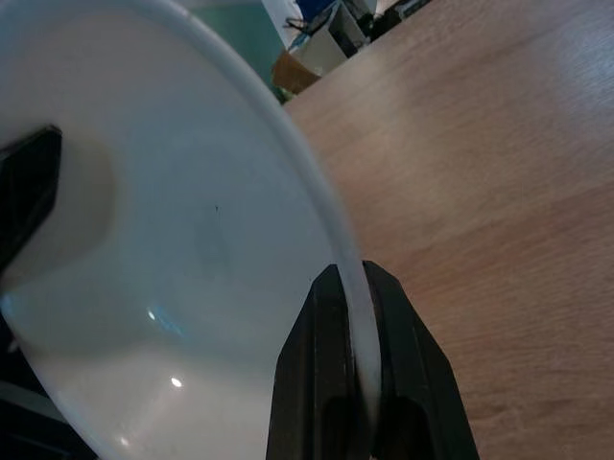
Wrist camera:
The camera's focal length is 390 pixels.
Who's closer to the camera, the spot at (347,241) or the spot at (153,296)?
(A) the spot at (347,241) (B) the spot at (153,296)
A
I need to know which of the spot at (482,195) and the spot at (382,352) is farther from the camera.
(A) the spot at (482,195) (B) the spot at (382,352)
A
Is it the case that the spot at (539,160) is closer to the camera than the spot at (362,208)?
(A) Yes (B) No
A
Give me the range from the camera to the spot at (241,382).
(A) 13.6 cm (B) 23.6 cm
A
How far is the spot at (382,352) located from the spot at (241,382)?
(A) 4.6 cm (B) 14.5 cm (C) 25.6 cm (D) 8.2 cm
D
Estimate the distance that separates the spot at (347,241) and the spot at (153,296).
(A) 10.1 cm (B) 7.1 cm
A
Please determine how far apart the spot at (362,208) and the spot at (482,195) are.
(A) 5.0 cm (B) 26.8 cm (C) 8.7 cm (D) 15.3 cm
C
